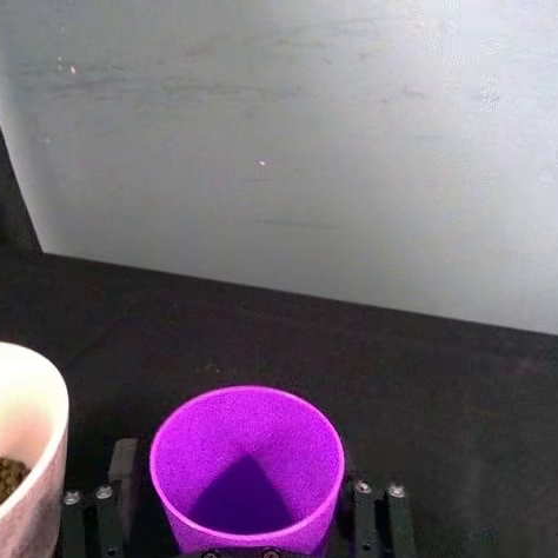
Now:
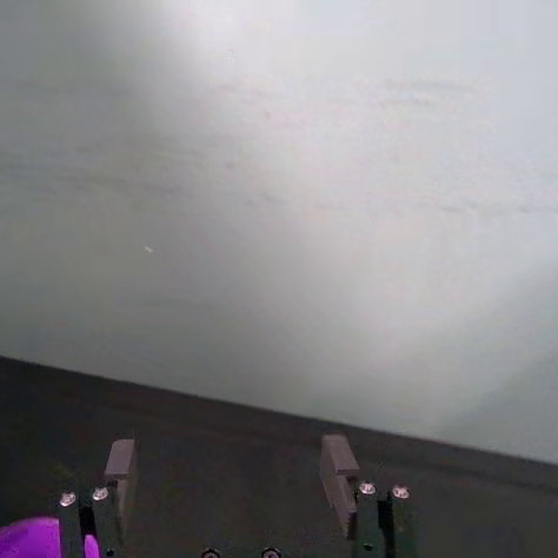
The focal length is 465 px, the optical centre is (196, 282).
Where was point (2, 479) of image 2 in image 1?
[150, 373]
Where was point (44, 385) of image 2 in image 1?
[175, 288]
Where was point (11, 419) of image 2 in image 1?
[147, 318]
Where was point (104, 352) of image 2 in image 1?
[209, 278]
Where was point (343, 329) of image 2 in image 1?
[489, 247]
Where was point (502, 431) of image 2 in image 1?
out of view
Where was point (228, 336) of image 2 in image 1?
[349, 257]
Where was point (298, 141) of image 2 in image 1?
[452, 18]
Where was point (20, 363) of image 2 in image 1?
[146, 268]
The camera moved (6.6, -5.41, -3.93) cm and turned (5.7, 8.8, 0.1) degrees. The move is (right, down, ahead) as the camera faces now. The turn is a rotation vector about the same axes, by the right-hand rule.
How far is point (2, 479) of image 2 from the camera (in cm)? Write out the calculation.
Match in image 1: (150, 373)
Lens distortion: small
With the camera's turn undone = (150, 373) rotated by (-5.7, -8.8, -0.1) degrees = (74, 426)
Disparity in x = 74 - 2 = 72 px
Pixels from centre = 74 - 196 = -122 px
Depth = (focal length * move right - pixels from centre * move ahead) / disparity = (465 * 6.6 - (-122) * (-3.93)) / 72 = (3069 - 479.46) / 72 = 2589.54 / 72 = 36.0 cm
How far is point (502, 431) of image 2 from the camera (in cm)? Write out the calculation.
Match in image 1: out of view, so can't triangulate
Depth by eye: about 67.8 cm
